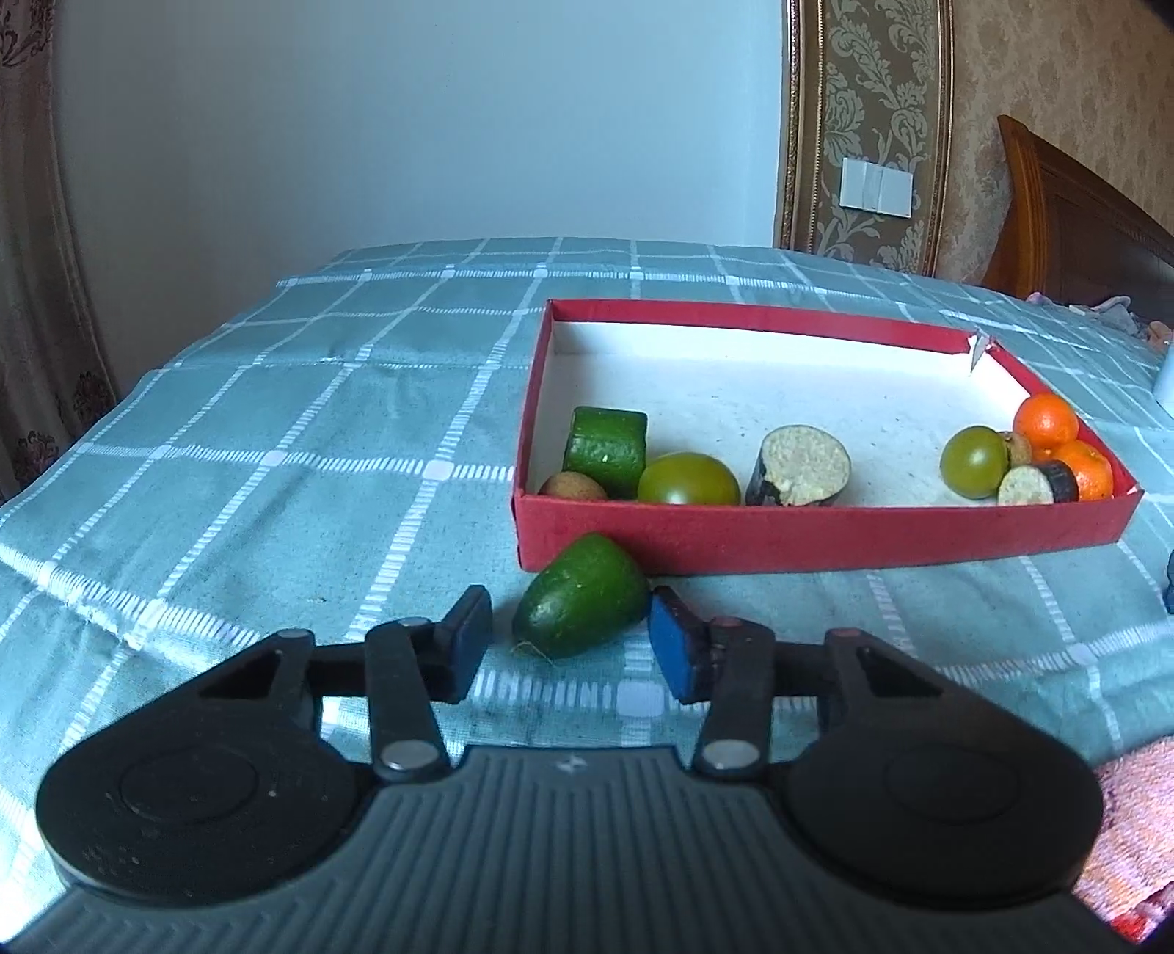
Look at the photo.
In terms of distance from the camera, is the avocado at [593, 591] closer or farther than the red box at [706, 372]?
closer

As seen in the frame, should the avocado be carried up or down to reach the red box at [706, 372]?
up

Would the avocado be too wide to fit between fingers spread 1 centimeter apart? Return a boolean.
True

